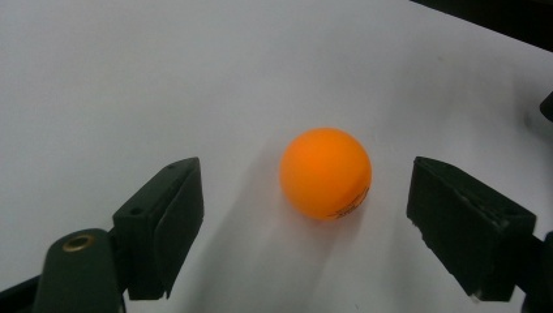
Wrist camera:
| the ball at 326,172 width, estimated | 3.8 cm |
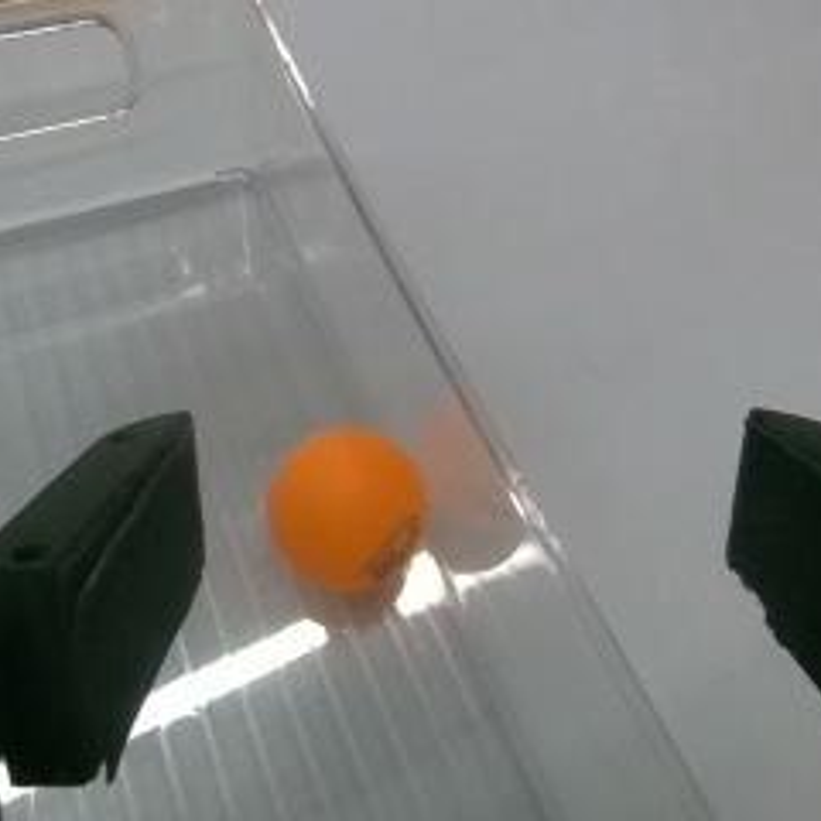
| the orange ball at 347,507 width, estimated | 3.8 cm |
